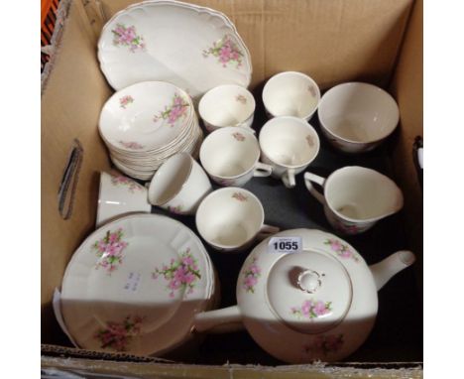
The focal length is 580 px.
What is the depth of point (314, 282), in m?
0.573
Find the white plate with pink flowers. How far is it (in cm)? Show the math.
Position in the image: (136, 286)
Edges: (66, 323), (205, 250)
Size in the image = √((205 - 66)² + (323 - 250)²) = 157 px
Physical size ≈ 19.4 cm
Depth = focal length × physical size / size in the image = 580 × 19.4 / 157 = 71.7 cm
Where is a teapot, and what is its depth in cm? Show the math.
Position in the image: (306, 298)
Edges: (193, 321), (413, 260)
Size in the image = √((413 - 193)² + (321 - 260)²) = 228 px
Physical size ≈ 23.6 cm
Depth = focal length × physical size / size in the image = 580 × 23.6 / 228 = 60.0 cm
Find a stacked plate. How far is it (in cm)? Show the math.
Position in the image: (149, 127)
Edges: (106, 145), (193, 108)
Size in the image = √((193 - 106)² + (145 - 108)²) = 95 px
Physical size ≈ 13.4 cm
Depth = focal length × physical size / size in the image = 580 × 13.4 / 95 = 81.8 cm
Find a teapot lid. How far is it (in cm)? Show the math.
Position in the image: (308, 292)
Edges: (268, 276), (349, 307)
Size in the image = √((349 - 268)² + (307 - 276)²) = 87 px
Physical size ≈ 8.8 cm
Depth = focal length × physical size / size in the image = 580 × 8.8 / 87 = 58.7 cm
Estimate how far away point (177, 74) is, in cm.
86.4
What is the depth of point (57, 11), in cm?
75.7
